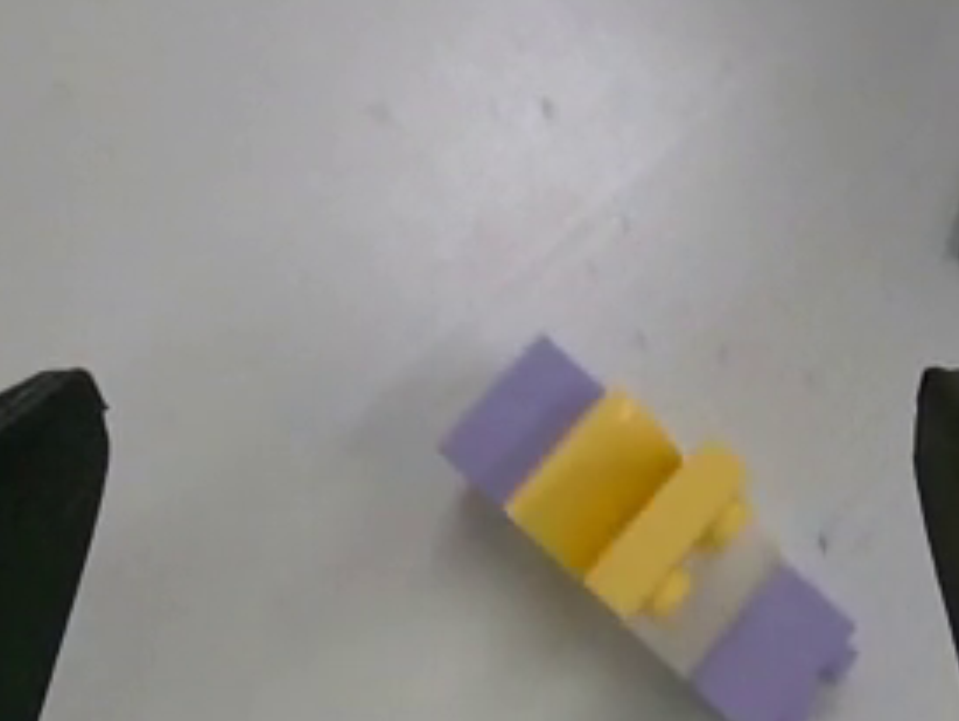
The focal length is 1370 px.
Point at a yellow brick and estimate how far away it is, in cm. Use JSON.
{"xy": [617, 456], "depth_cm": 25.9}
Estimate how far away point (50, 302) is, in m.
0.329
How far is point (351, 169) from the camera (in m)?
0.336
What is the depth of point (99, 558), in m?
0.313
